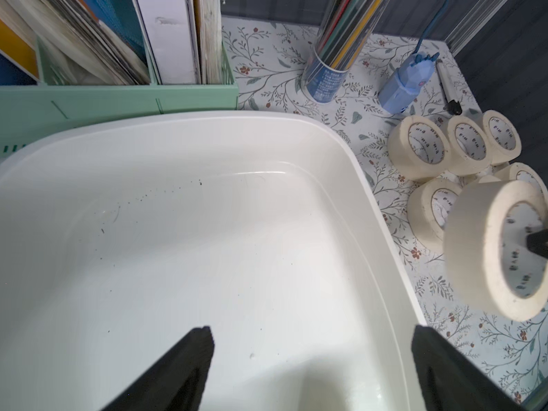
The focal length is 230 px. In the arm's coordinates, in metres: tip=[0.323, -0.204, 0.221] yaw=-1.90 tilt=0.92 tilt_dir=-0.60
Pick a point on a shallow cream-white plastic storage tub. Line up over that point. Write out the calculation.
Shallow cream-white plastic storage tub: pixel (154, 226)
Going straight down, the gripper lands at: (252, 323)
Offset right in the image ≈ -0.119 m
Offset up in the image ≈ 0.096 m
Image right, in the arm's axes = (cos(yaw), sin(yaw)) = (cos(-1.90), sin(-1.90)) = (-0.323, -0.946)
Image up, in the arm's axes = (-sin(yaw), cos(yaw)) = (0.946, -0.323)
Move = offset right * image right + offset up * image up = -0.119 * (-0.323, -0.946) + 0.096 * (0.946, -0.323) = (0.129, 0.082) m
New position = tip + move = (0.323, -0.204) + (0.129, 0.082) = (0.452, -0.122) m
Length of the move = sqrt(0.129^2 + 0.082^2) = 0.153 m
Lined up already (within 0.02 m)? 0.153 >= 0.02, so no
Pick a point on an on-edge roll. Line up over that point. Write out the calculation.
On-edge roll: pixel (430, 202)
Going straight down, the gripper lands at: (252, 323)
Offset right in the image ≈ 0.265 m
Offset up in the image ≈ 0.164 m
Image right, in the arm's axes = (cos(yaw), sin(yaw)) = (cos(-1.90), sin(-1.90)) = (-0.323, -0.946)
Image up, in the arm's axes = (-sin(yaw), cos(yaw)) = (0.946, -0.323)
Move = offset right * image right + offset up * image up = 0.265 * (-0.323, -0.946) + 0.164 * (0.946, -0.323) = (0.070, -0.304) m
New position = tip + move = (0.323, -0.204) + (0.070, -0.304) = (0.393, -0.508) m
Length of the move = sqrt(0.070^2 + (-0.304)^2) = 0.312 m
Lined up already (within 0.02 m)? 0.312 >= 0.02, so no
